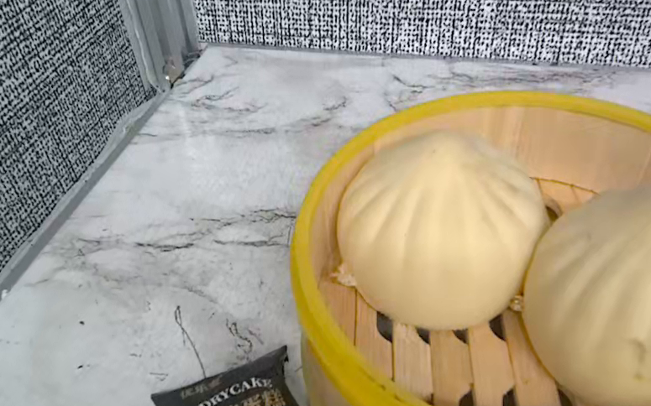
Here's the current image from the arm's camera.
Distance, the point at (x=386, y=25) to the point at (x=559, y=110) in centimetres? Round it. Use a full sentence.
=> The real-world distance between the point at (x=386, y=25) and the point at (x=559, y=110) is approximately 23 cm.
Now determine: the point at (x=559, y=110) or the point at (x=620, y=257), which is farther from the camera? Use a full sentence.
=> Looking at the point at (x=559, y=110) and the point at (x=620, y=257), the one further back is the point at (x=559, y=110).
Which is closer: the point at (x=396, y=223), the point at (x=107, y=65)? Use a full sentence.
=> Of the two, the point at (x=396, y=223) and the point at (x=107, y=65), the one nearest the camera is the point at (x=396, y=223).
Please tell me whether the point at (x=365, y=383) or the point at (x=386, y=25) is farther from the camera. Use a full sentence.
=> Between the point at (x=386, y=25) and the point at (x=365, y=383), the one that lies farther from the camera is the point at (x=386, y=25).
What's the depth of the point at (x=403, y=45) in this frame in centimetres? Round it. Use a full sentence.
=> From where the picture was taken, the point at (x=403, y=45) is about 45 cm away.
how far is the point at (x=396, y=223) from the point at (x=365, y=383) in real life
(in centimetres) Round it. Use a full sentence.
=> The actual distance between the point at (x=365, y=383) and the point at (x=396, y=223) is close to 6 cm.
